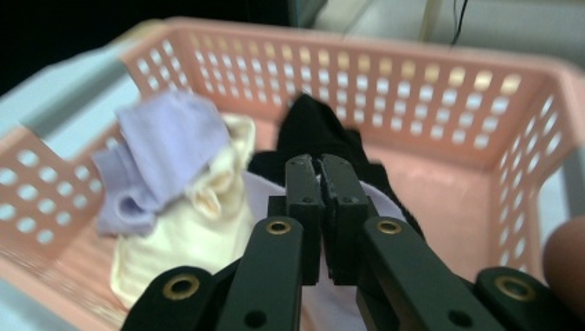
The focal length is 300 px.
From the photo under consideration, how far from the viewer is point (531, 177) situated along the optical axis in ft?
0.524

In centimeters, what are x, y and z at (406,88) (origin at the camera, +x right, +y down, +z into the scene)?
(8.0, -5.3, 20.9)

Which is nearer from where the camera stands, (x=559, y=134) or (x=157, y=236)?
(x=559, y=134)

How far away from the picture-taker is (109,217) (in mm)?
207

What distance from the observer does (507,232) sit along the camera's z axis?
0.169 meters

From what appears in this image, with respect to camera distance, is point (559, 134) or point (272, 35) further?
point (272, 35)

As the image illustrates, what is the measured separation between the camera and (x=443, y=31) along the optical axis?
1404 mm

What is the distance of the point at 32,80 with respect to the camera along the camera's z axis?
39.8 centimetres

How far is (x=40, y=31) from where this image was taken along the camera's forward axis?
91.1cm

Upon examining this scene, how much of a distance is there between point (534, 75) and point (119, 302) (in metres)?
0.282

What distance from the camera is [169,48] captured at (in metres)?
0.257

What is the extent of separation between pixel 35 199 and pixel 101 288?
71mm

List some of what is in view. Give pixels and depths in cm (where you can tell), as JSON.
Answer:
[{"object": "lilac cloth", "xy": [166, 148], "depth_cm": 23.1}, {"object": "black cloth", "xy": [318, 127]}, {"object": "cream cloth", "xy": [186, 233], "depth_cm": 20.6}, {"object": "white cloth", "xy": [276, 189]}, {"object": "pink perforated basket", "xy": [427, 76], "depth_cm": 19.7}]

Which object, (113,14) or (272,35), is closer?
(272,35)

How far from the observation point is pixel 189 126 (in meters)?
0.236

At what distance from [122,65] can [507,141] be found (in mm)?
280

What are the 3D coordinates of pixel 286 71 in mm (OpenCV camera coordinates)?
(-5, -76, 241)

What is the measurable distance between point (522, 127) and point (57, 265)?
0.321 metres
